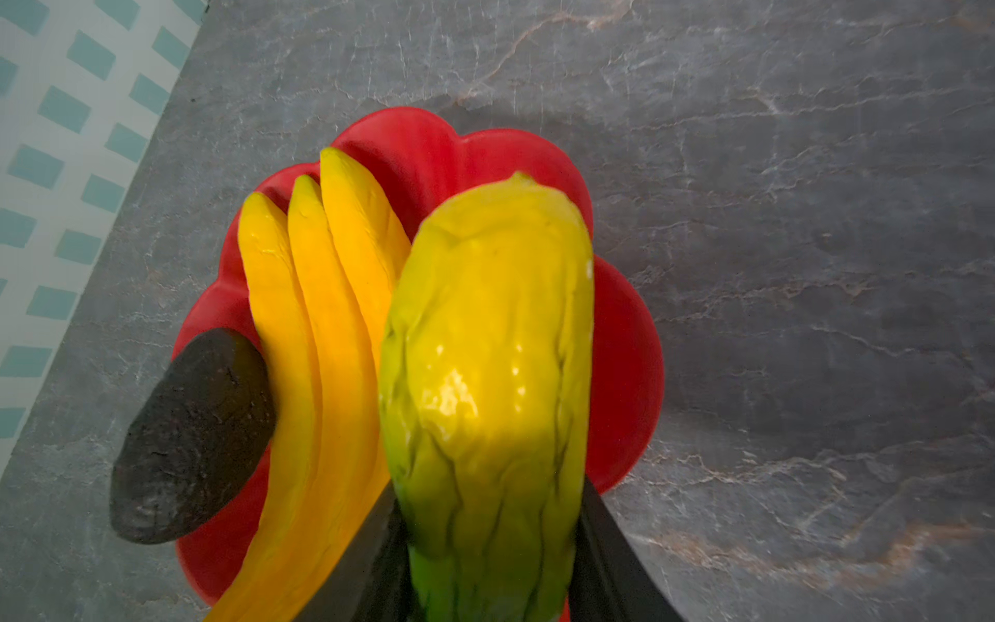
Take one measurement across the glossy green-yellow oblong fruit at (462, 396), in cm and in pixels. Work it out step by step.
Real size ≈ 4.2 cm
Opposite edges: (379, 393), (590, 401)
Size in pixels = √((590 - 379)² + (401 - 393)²) = 211 px
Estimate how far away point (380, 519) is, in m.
0.066
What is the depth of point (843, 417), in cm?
14.8
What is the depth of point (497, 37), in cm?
24.6
